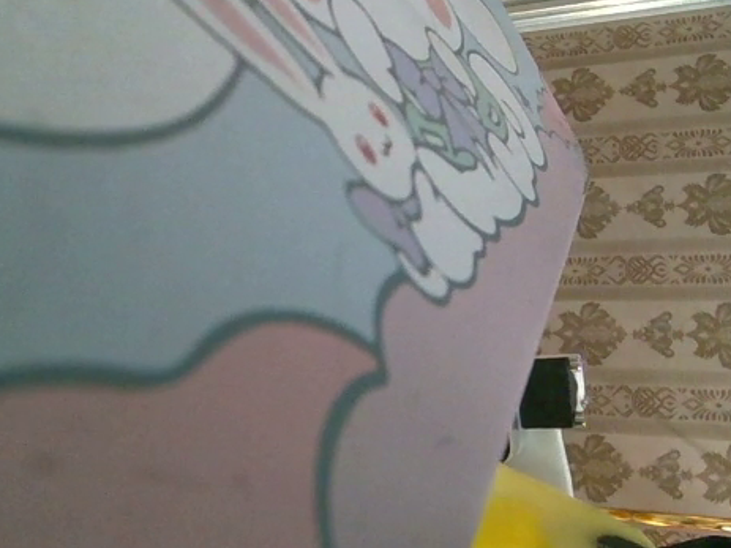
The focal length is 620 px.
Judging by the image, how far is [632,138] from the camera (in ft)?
2.29

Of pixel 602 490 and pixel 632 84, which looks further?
pixel 632 84

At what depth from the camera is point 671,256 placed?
26.20 inches

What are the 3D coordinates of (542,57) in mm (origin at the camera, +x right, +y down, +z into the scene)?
(218, -266, 749)

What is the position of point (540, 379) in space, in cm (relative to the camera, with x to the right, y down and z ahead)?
(5.6, 3.4, 20.1)

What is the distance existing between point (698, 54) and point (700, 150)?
0.12m

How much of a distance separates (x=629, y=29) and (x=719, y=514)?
0.54 meters

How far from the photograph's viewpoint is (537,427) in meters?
0.20

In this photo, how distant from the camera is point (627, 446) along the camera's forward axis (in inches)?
25.57

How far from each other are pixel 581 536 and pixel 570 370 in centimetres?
14.4

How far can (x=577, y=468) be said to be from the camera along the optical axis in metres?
0.66

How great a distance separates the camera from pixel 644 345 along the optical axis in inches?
25.96

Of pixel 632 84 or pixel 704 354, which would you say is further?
pixel 632 84

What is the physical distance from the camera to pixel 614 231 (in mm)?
688

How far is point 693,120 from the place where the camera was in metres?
0.68

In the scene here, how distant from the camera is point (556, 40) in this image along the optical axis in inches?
29.44

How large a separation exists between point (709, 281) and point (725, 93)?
0.21 meters

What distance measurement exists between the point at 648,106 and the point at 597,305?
0.24 m

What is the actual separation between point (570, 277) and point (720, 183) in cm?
18.5

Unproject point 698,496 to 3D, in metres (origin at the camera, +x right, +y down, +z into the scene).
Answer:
(0.329, 0.220, 0.622)
